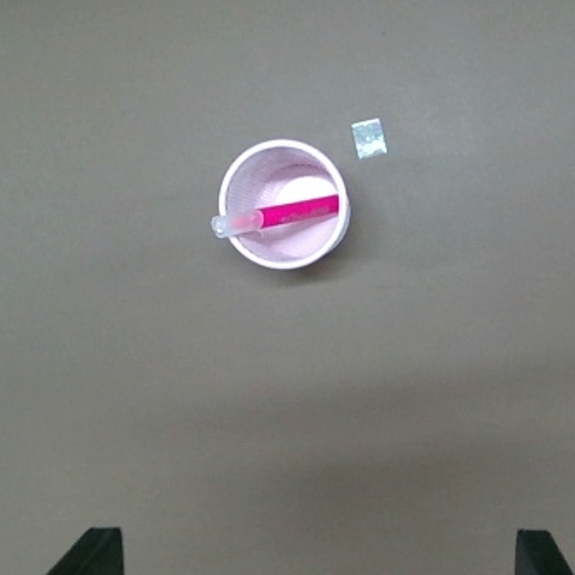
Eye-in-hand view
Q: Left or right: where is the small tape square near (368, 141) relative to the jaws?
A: That's right.
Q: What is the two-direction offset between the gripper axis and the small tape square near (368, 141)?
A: The gripper should go 0.013m right and 0.154m up.
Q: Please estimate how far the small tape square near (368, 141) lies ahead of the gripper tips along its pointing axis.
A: Approx. 0.404m.
